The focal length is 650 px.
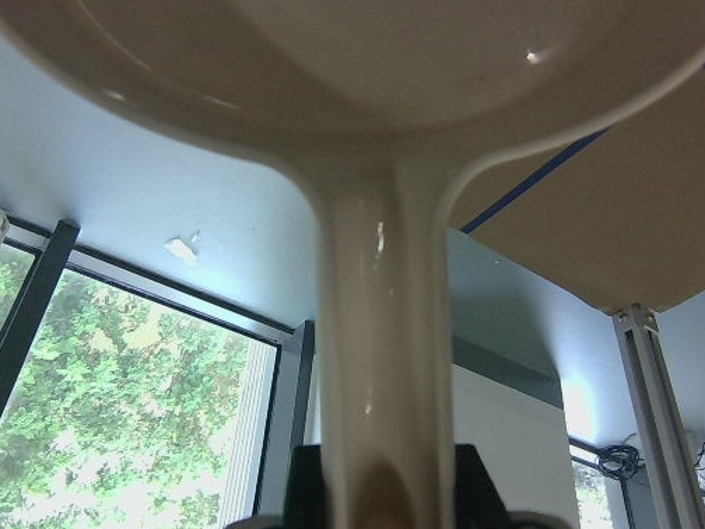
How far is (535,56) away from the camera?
218 mm

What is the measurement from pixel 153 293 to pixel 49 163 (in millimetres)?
523

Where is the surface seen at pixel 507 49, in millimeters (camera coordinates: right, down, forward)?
(52, -72, 218)

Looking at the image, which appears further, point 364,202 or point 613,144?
point 613,144

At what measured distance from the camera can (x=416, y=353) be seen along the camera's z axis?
14.9 cm

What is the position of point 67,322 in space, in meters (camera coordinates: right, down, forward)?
(-0.829, 0.169, 1.867)

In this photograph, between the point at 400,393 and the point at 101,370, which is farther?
the point at 101,370

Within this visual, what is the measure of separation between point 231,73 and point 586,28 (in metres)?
0.12

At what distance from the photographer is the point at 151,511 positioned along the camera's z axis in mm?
1791

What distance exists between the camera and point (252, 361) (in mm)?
2150

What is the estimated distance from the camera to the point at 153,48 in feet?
0.66

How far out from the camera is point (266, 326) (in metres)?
2.13

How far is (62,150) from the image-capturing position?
1574mm

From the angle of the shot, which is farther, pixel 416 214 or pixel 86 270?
pixel 86 270

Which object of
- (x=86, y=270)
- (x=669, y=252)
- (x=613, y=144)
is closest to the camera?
(x=613, y=144)

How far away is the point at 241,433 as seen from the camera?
6.654 ft

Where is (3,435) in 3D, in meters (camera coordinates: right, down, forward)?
(-0.903, 0.444, 1.656)

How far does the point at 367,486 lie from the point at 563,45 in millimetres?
157

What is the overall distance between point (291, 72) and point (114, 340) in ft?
6.13

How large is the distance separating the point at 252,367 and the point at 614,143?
5.815ft

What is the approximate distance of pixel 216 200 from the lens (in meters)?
1.68

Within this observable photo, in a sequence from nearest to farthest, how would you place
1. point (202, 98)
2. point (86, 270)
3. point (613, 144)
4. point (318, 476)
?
point (318, 476) < point (202, 98) < point (613, 144) < point (86, 270)

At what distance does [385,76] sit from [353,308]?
9.9 cm
